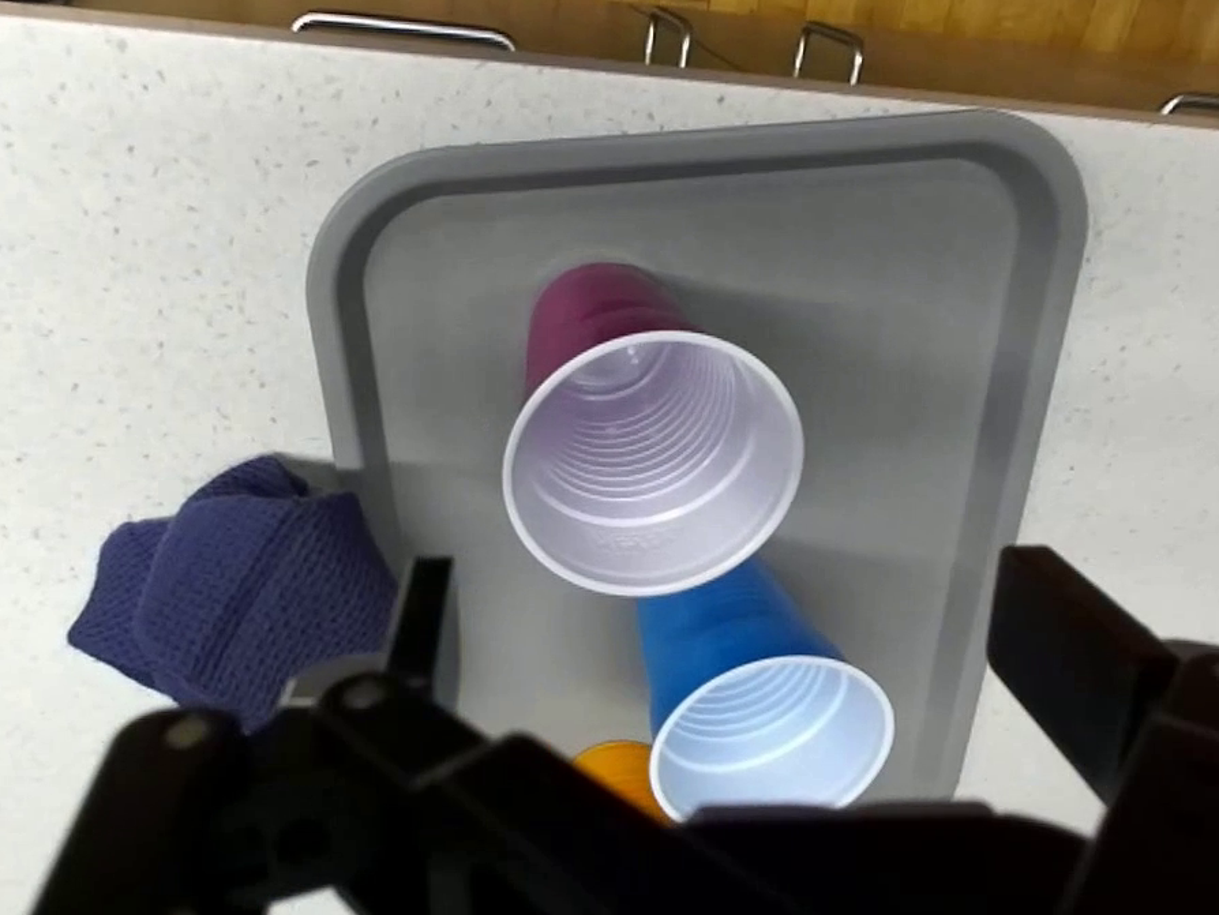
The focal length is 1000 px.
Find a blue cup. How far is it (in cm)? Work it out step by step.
Location: (732, 633)
Edge pixels: (651, 695), (868, 677)
Size in pixels = sqrt((868 - 651)**2 + (695 - 677)**2) = 218 px
Real size ~ 8.2 cm
Depth = focal length * real size / size in pixels = 1000 * 8.2 / 218 = 37.6 cm
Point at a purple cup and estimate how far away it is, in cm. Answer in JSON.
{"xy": [599, 307], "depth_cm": 33.3}
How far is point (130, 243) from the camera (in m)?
0.373
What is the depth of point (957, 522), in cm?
47.6
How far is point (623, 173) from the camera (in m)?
0.369
